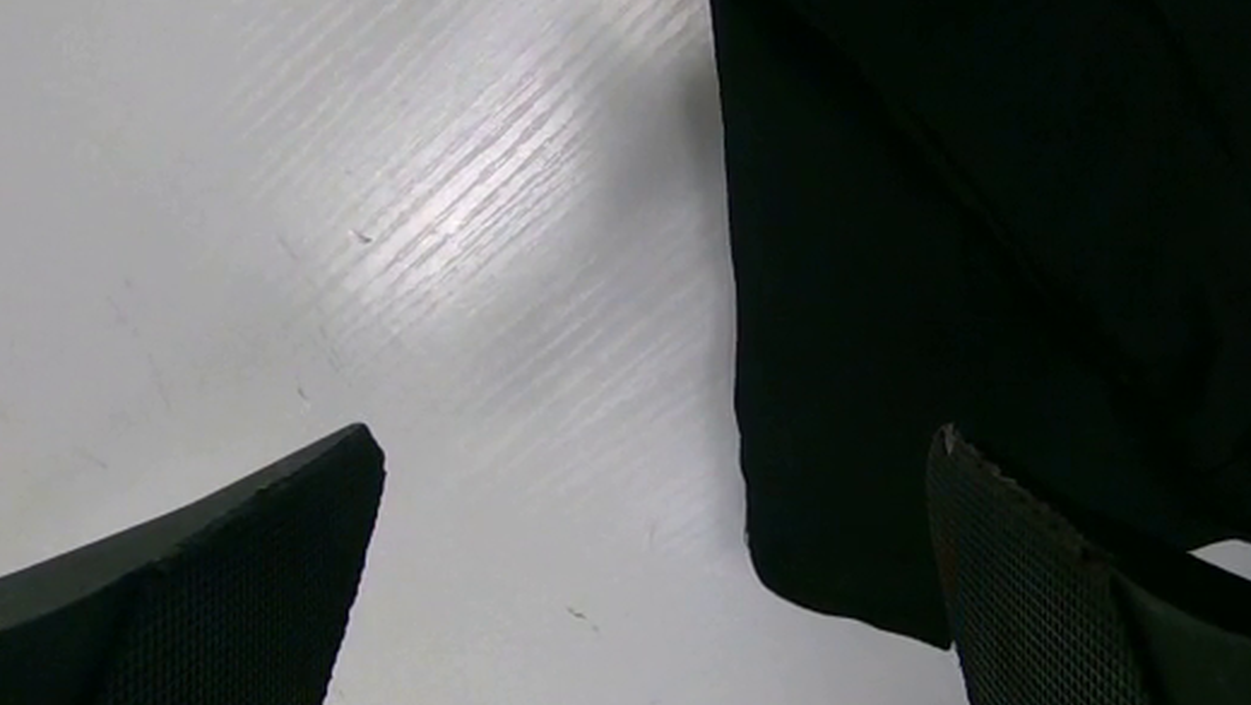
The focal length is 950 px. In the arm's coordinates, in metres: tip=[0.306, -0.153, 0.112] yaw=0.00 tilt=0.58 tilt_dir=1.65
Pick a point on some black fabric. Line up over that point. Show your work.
Black fabric: pixel (1088, 83)
Spot straight below the gripper: (686, 279)
Error right in the image ≈ 0.089 m
Error up in the image ≈ 0.052 m
Image right, in the arm's axes = (cos(yaw), sin(yaw)) = (cos(0.00), sin(0.00)) = (1.000, 0.000)
Image up, in the arm's axes = (-sin(yaw), cos(yaw)) = (0.000, 1.000)
Move = error right × image right + error up × image up = 0.089 × (1.000, 0.000) + 0.052 × (0.000, 1.000) = (0.089, 0.052) m
New position = tip + move = (0.306, -0.153) + (0.089, 0.052) = (0.395, -0.101) m
Distance to move = √(0.089² + 0.052²) = 0.103 m
Already lined up (within 0.02 m)? 0.103 ≥ 0.02, so no
